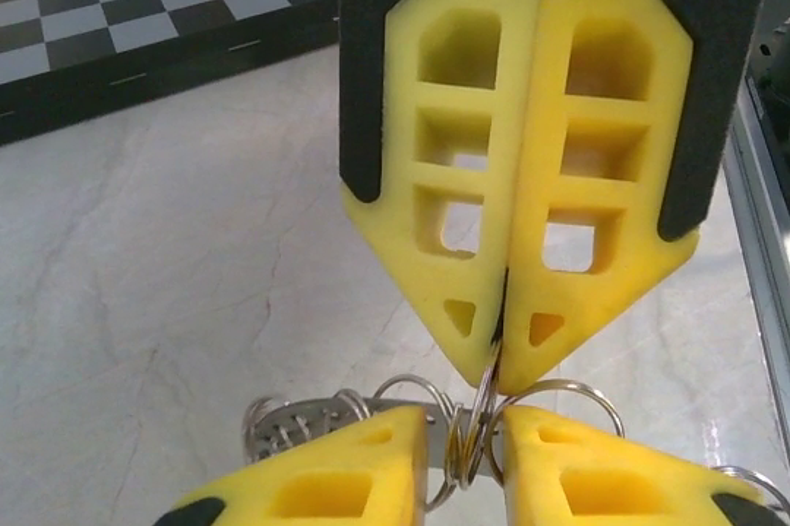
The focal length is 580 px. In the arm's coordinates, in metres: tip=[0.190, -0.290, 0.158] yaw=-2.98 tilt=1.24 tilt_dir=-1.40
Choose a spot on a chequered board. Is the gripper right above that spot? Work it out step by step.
Chequered board: pixel (147, 0)
Where the gripper would land: (464, 438)
Offset right in the image ≈ -0.231 m
Offset up in the image ≈ 0.373 m
Image right, in the arm's axes = (cos(yaw), sin(yaw)) = (cos(-2.98), sin(-2.98)) = (-0.987, -0.161)
Image up, in the arm's axes = (-sin(yaw), cos(yaw)) = (0.161, -0.987)
Move = offset right * image right + offset up * image up = -0.231 * (-0.987, -0.161) + 0.373 * (0.161, -0.987) = (0.288, -0.331) m
Target = tip + move = (0.190, -0.290) + (0.288, -0.331) = (0.478, -0.621) m
Distance to move = sqrt(0.288^2 + (-0.331)^2) = 0.439 m
Lined up (within 0.02 m)? 0.439 >= 0.02, so no
